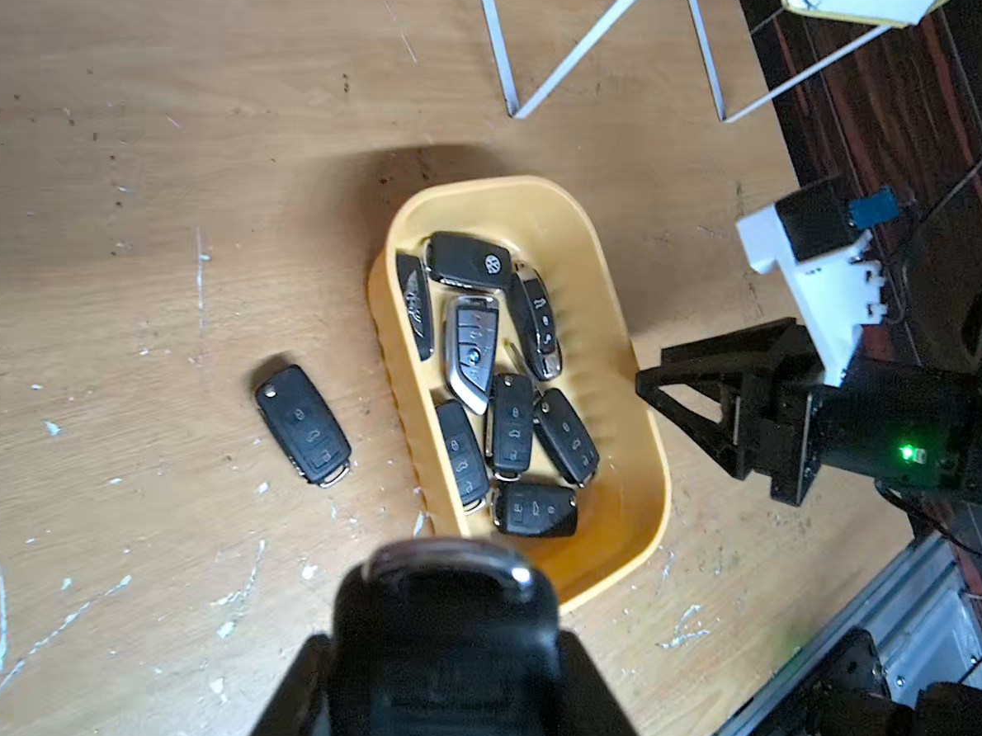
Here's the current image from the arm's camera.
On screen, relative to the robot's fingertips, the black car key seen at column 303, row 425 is higher.
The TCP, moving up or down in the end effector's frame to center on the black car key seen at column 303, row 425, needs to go 3.8 inches down.
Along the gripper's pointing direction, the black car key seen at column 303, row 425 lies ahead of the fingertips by 8.0 inches.
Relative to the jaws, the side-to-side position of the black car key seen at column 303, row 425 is 2.9 inches to the left.
